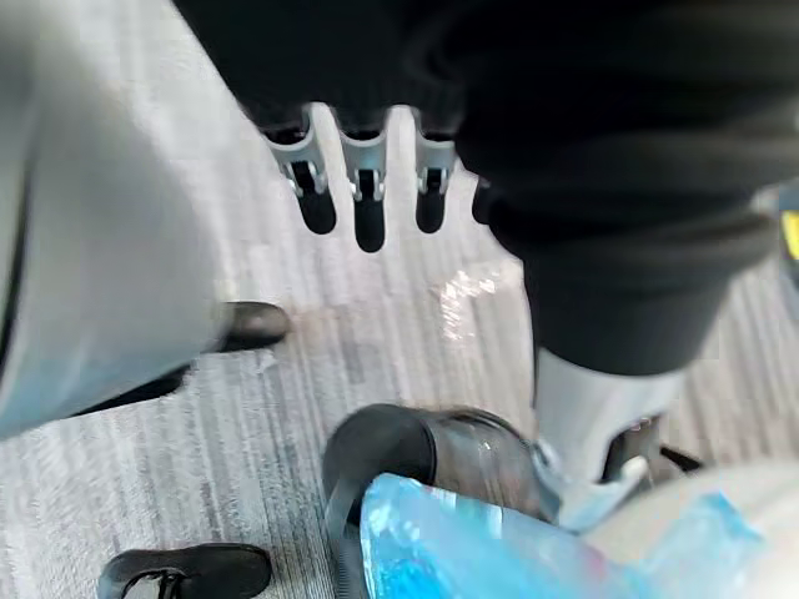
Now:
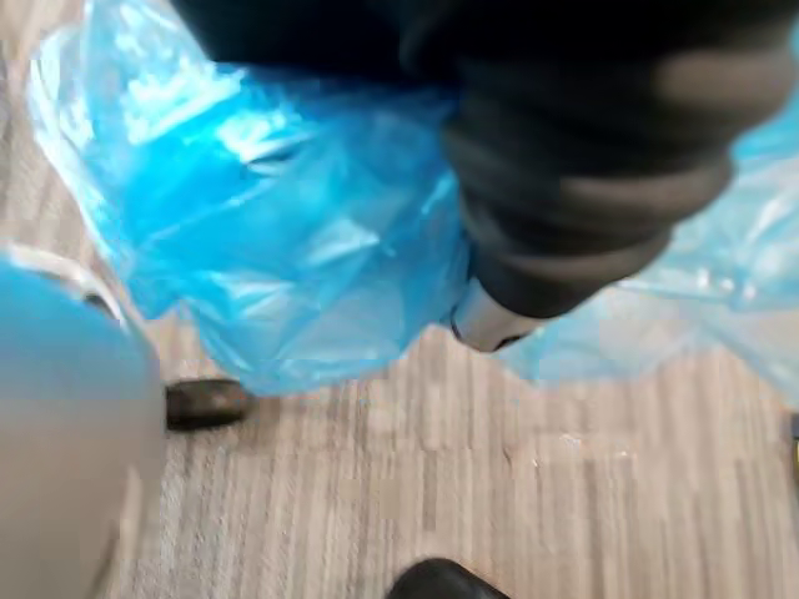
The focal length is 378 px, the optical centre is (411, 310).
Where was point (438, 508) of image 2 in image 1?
[362, 365]
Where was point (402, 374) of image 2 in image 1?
[282, 232]
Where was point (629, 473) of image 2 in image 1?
hidden
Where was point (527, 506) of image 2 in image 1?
[470, 346]
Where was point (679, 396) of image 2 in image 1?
hidden
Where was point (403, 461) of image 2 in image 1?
[307, 324]
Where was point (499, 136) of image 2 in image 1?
on the gripper
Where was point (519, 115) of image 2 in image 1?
on the gripper
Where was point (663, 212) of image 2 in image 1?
on the gripper
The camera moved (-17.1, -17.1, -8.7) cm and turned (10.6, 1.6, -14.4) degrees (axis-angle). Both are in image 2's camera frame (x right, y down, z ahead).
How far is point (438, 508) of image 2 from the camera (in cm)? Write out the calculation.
In image 1: (362, 365)
Lens distortion: small
Without the rotation = (362, 365) rotated by (-10.6, -1.6, 14.4) degrees = (327, 423)
Disparity in x = 327 - 438 = -111 px
Pixels from centre = 327 - 411 = -84 px
Depth = (focal length * move right - pixels from centre * move ahead) / disparity = (378 * (-17.1) - (-84) * (-8.7)) / (-111) = (-6463.8 - 730.8) / (-111) = -7194.6 / (-111) = 64.8 cm
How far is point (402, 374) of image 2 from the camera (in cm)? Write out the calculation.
In image 1: (282, 232)
Lens distortion: small
Without the rotation = (282, 232) rotated by (-10.6, -1.6, 14.4) degrees = (288, 272)
Disparity in x = 288 - 402 = -114 px
Pixels from centre = 288 - 411 = -123 px
Depth = (focal length * move right - pixels from centre * move ahead) / disparity = (378 * (-17.1) - (-123) * (-8.7)) / (-114) = (-6463.8 - 1070.1) / (-114) = -7533.9 / (-114) = 66.1 cm
